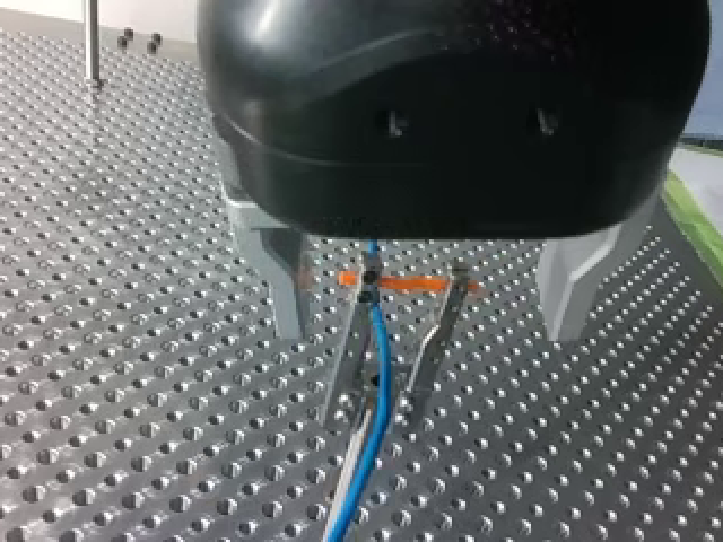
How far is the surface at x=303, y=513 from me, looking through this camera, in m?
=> About 0.308 m from the camera.
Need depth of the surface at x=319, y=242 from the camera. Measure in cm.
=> Depth: 49.5 cm.
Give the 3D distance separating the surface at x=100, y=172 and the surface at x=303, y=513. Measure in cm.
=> Best guess: 31.9 cm.
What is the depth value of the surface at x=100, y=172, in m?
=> I'd say 0.512 m.
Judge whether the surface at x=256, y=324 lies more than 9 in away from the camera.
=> Yes.
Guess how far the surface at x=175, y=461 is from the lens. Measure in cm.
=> 31.8 cm.
